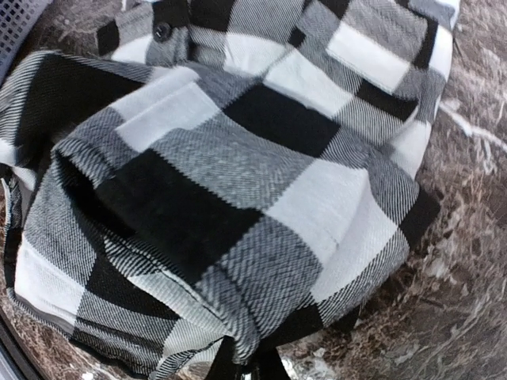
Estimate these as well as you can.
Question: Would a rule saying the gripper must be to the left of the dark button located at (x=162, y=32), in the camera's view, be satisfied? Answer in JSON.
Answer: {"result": "no"}

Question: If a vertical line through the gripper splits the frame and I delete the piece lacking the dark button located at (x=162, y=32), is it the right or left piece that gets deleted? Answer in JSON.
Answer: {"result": "right"}

